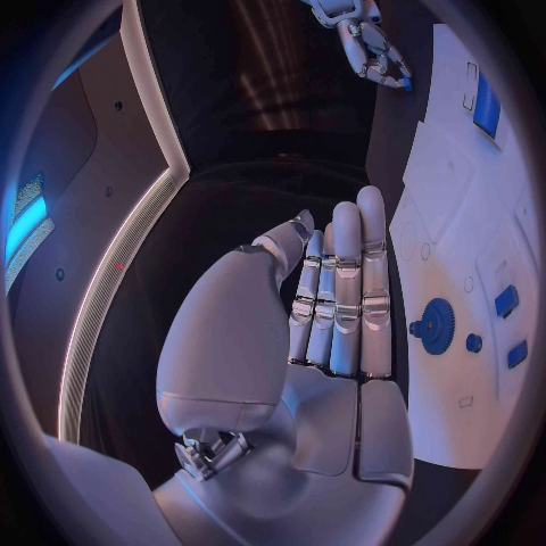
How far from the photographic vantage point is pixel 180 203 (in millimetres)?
1042

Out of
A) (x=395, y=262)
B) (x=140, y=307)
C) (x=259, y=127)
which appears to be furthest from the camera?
(x=259, y=127)

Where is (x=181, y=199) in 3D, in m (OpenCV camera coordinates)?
(-0.759, -0.478, 1.063)

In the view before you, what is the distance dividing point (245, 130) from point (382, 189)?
3.500ft

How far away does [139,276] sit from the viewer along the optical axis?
773mm

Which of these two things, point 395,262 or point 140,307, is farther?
point 140,307

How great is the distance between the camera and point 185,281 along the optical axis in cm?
67.8

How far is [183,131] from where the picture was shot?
109.4 cm

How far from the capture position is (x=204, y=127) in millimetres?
1039

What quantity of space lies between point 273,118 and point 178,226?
2.932 ft

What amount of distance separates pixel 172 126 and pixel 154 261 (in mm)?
1112

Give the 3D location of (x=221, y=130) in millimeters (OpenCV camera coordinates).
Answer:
(-442, -948, 1021)

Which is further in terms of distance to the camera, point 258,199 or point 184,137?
point 184,137

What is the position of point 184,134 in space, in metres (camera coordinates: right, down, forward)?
(-0.875, -1.078, 1.115)

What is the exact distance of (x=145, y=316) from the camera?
2.083ft

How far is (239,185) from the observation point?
3.036 feet

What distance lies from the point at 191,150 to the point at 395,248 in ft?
5.57

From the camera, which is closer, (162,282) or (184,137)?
(162,282)

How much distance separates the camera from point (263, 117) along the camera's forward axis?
35.02 inches

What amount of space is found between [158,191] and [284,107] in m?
1.12

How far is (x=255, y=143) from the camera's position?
40.26 inches

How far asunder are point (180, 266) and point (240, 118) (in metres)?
0.97

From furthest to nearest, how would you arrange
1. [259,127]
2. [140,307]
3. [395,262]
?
[259,127] > [140,307] > [395,262]
